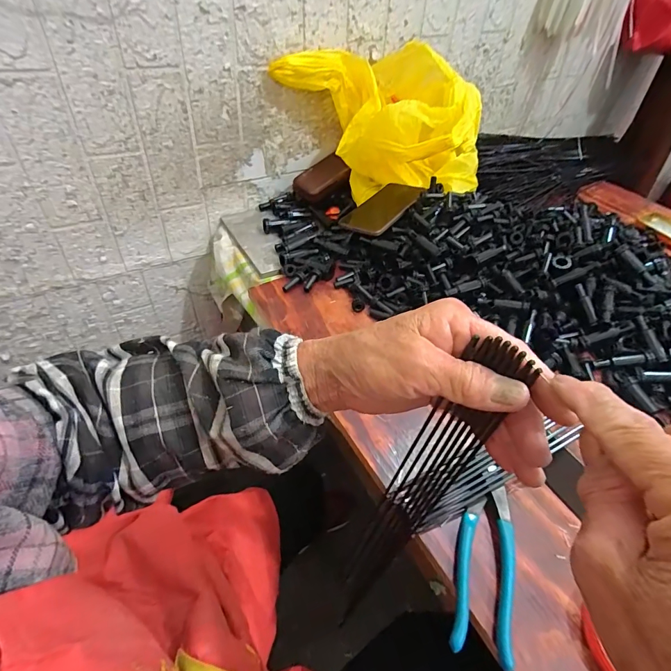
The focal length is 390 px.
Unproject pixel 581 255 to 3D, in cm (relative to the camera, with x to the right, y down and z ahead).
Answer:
(35.4, -11.6, 55.9)

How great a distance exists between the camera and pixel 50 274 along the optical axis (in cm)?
63.9

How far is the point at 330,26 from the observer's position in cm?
60.2

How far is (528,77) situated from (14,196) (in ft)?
3.412

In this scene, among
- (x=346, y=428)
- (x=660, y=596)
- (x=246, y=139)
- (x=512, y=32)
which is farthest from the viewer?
(x=512, y=32)

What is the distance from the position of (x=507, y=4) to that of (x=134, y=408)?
954 millimetres

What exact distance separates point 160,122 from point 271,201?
8.86 inches

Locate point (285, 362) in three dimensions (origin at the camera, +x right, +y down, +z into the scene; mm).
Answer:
(-33, 18, 254)

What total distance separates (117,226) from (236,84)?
0.297 m

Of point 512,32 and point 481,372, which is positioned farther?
point 512,32

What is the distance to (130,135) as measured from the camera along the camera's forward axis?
1.878ft

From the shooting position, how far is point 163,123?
58.4cm

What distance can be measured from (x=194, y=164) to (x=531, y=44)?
75.4 centimetres

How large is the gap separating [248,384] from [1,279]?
1.986 ft

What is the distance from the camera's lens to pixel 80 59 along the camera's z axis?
1.627 ft

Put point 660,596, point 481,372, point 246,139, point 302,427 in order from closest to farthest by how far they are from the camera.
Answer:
point 660,596, point 481,372, point 302,427, point 246,139

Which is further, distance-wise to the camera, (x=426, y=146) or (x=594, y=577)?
(x=426, y=146)

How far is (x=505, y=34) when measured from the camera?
0.781 m

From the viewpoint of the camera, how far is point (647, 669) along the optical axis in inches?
4.63

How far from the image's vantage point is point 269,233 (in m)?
0.684

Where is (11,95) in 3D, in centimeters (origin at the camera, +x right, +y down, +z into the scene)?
(-40.3, -29.9, 48.3)

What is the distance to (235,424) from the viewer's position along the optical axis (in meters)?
0.242

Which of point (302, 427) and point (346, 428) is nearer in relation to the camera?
point (302, 427)
